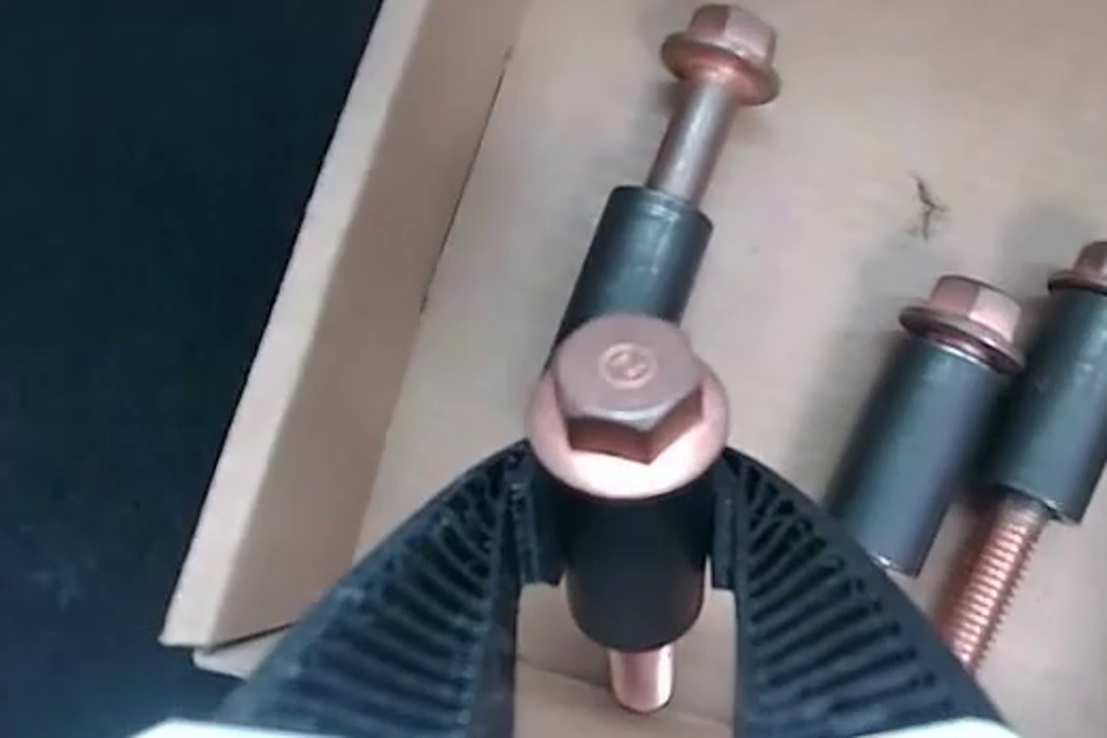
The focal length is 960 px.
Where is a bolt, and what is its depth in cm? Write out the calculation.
Pixel: (722, 56)
Edge pixels: (707, 184), (727, 5)
Span in the image = √((727 − 707)² + (184 − 5)²) = 180 px
True span ≈ 3.0 cm
Distance = focal length × true span ÷ span in the image = 960 × 3.0 ÷ 180 = 16.0 cm
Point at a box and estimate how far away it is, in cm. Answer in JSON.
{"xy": [1050, 24], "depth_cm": 17.4}
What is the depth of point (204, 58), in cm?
17.3
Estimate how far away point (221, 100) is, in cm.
17.2
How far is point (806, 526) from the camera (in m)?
0.110
